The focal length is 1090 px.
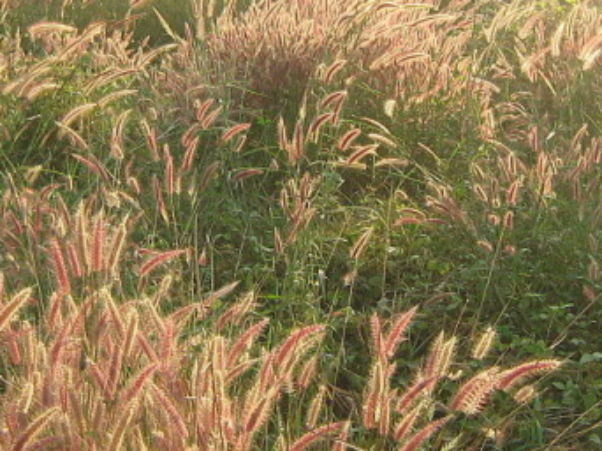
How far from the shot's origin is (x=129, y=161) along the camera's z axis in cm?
343

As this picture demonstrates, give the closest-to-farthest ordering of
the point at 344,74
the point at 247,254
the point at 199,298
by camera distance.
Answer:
the point at 199,298 < the point at 247,254 < the point at 344,74

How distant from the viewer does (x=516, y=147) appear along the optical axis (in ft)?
12.6

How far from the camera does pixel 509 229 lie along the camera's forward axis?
291cm

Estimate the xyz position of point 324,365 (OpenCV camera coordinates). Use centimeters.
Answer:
(5, 31, 249)

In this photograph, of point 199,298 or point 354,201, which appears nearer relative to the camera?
point 199,298

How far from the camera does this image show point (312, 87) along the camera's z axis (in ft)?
12.4

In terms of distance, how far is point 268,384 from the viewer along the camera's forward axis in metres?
1.54

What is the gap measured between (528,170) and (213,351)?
1.72 metres

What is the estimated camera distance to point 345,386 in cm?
262

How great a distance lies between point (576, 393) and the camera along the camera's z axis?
99.4 inches

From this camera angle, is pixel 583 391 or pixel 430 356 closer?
pixel 430 356

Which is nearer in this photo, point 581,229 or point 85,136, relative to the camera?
point 581,229

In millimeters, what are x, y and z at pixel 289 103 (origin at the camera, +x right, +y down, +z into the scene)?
(-42, -458, 4071)

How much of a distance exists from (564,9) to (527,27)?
654 mm

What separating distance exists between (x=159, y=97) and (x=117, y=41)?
558 millimetres

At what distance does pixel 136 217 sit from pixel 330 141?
109cm

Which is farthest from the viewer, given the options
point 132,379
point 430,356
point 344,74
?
point 344,74

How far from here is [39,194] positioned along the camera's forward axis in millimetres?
3027

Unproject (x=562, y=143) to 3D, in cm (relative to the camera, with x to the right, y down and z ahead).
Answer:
(88, -28, 365)

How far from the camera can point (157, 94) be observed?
3847 millimetres

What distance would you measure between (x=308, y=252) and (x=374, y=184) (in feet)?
3.40

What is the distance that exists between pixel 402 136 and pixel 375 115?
0.21m
